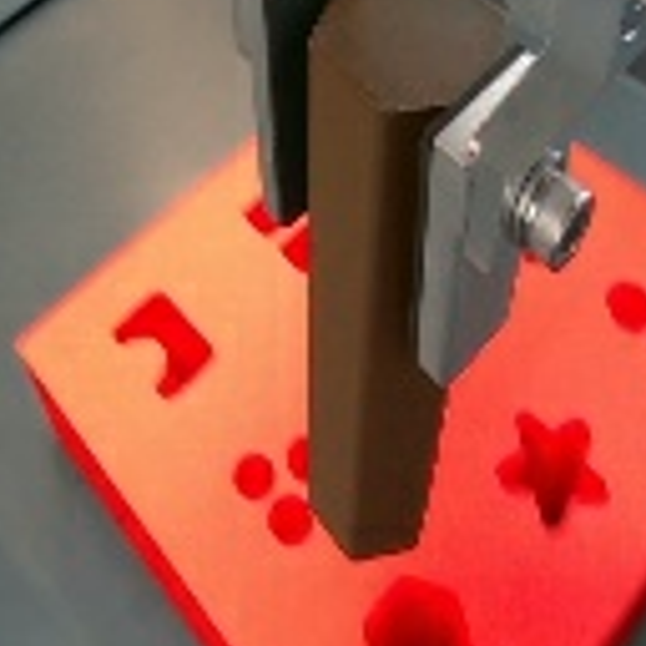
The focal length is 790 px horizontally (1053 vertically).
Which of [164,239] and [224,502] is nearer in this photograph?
[224,502]

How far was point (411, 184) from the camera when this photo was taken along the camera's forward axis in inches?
5.14

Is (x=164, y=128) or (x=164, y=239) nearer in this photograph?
(x=164, y=239)

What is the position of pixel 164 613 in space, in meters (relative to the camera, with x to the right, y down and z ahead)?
(-0.065, 0.089, 0.316)

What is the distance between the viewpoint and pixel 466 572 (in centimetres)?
26.0

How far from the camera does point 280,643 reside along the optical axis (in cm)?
25.3

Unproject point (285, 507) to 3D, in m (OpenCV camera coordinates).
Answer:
(-0.014, 0.050, 0.282)

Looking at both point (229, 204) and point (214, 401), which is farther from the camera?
point (229, 204)

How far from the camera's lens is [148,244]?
1.162ft

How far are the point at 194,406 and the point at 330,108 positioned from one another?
0.188 metres

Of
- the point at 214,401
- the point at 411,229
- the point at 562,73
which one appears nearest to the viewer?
the point at 562,73

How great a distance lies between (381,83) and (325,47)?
11 millimetres

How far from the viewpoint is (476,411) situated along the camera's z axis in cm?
29.3

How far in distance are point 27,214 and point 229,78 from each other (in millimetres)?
136

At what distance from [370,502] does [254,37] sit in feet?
0.273

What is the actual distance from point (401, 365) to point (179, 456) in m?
0.155

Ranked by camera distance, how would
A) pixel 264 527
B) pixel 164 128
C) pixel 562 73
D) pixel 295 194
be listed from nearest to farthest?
pixel 562 73, pixel 295 194, pixel 264 527, pixel 164 128

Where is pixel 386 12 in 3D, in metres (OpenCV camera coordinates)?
(0.011, -0.039, 0.135)

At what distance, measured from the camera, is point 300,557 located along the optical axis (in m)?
0.268

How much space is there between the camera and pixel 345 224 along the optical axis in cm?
14.1

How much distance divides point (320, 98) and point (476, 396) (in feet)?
0.589

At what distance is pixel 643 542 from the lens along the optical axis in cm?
25.9

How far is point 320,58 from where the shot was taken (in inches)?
5.13
